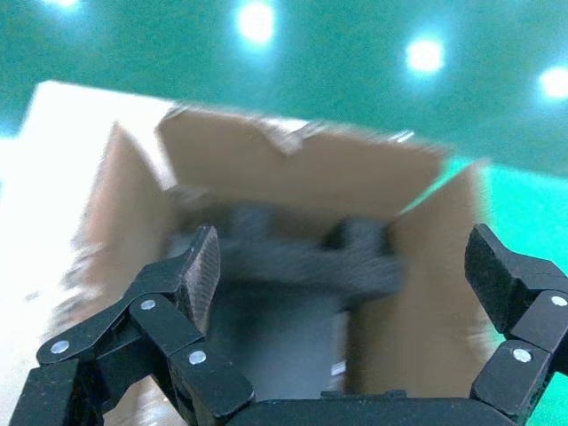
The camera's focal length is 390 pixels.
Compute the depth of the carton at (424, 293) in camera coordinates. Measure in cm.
34.2 centimetres

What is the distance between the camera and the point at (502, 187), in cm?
55.0 centimetres

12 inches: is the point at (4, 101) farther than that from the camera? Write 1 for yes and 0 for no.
1

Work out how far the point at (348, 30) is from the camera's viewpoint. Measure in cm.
56.8 centimetres

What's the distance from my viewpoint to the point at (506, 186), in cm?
55.1 centimetres

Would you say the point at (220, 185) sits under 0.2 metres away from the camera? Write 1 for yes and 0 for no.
0

